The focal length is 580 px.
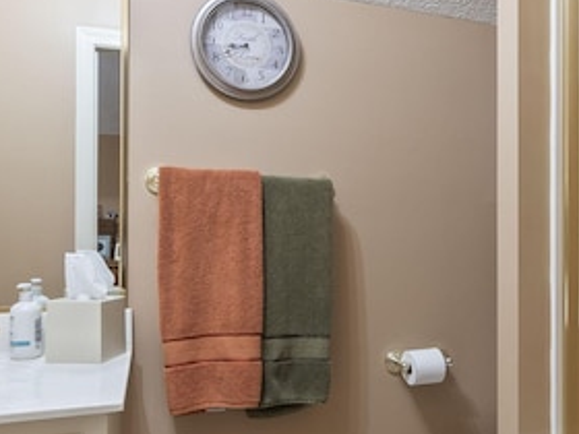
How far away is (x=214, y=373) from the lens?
156cm

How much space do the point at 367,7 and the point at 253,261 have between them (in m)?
0.85

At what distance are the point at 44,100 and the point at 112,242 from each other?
0.39 metres

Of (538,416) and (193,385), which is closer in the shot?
(538,416)

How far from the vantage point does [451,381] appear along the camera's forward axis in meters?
1.81

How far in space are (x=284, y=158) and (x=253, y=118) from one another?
5.5 inches

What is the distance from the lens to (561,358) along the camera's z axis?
3.17 feet

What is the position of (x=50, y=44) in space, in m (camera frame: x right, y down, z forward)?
(-0.59, -0.43, 1.58)

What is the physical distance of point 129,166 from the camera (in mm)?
1604

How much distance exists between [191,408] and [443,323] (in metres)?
0.80

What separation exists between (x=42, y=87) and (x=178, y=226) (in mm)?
481

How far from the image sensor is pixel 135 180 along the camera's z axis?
1610 millimetres

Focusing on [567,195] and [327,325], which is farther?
[327,325]

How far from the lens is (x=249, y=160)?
1678 mm

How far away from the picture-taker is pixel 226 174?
159 cm

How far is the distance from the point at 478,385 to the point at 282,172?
95 centimetres

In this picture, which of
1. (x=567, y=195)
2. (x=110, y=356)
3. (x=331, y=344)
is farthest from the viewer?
(x=331, y=344)

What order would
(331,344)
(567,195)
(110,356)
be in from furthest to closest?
(331,344) → (110,356) → (567,195)

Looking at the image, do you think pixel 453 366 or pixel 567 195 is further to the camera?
pixel 453 366

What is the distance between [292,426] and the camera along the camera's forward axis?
1706 millimetres

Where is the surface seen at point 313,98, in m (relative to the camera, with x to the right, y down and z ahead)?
(0.08, -0.35, 1.72)

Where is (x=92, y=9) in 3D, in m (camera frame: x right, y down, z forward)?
(-0.49, -0.53, 1.59)

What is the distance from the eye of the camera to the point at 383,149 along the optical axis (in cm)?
177
